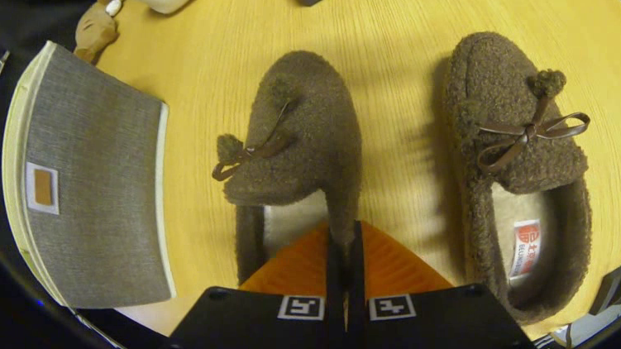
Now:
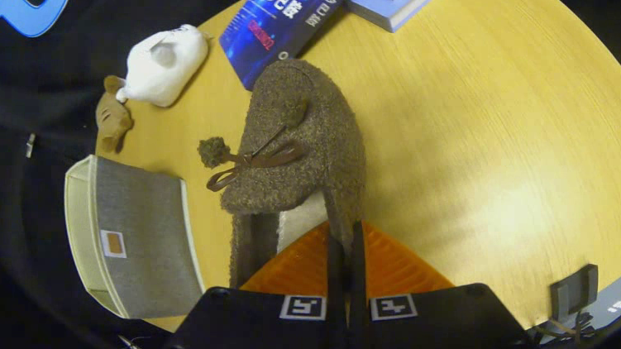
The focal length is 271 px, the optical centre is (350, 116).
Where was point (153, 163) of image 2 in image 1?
[132, 80]
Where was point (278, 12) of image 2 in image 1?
out of view
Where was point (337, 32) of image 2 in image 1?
out of view
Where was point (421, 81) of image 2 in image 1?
[514, 30]
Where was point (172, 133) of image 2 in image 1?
[165, 49]
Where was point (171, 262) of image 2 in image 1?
[128, 221]
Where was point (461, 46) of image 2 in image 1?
[549, 10]
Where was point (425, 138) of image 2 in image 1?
hidden
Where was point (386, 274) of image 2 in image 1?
on the gripper
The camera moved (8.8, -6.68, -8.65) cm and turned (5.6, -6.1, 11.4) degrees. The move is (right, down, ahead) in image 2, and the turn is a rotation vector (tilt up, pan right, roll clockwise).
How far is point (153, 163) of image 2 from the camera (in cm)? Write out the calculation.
Same point in image 1: (132, 80)
Lens distortion: too large to triangulate
Estimated depth ≈ 42.9 cm
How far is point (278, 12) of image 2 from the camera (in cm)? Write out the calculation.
Same point in image 1: out of view, so can't triangulate
Estimated depth ≈ 36.2 cm
